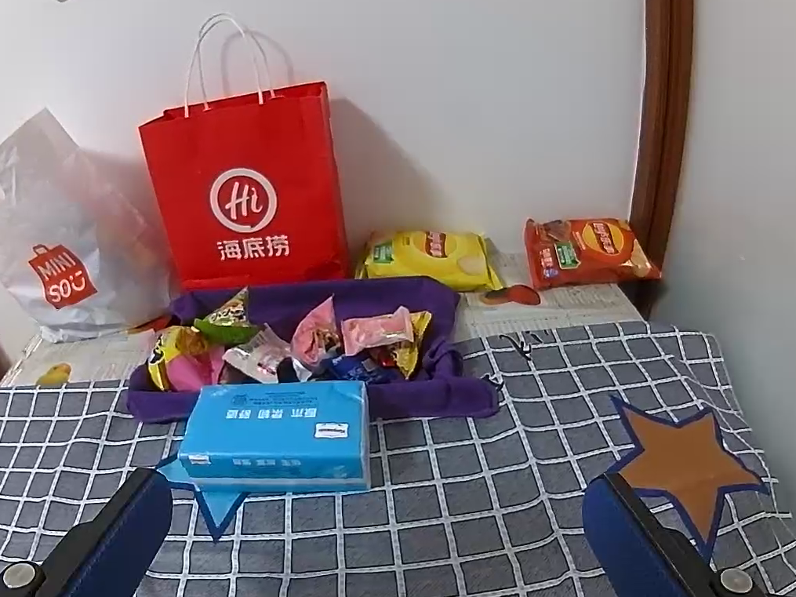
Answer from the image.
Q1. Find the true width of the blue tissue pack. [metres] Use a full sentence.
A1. A grasp on the blue tissue pack requires a jaw opening of about 0.091 m.

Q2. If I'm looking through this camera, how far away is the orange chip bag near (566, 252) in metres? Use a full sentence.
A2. The depth of the orange chip bag near (566, 252) is 0.633 m.

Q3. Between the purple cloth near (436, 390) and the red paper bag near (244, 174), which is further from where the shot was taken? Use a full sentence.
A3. Of the two, the red paper bag near (244, 174) and the purple cloth near (436, 390), the farther is the red paper bag.

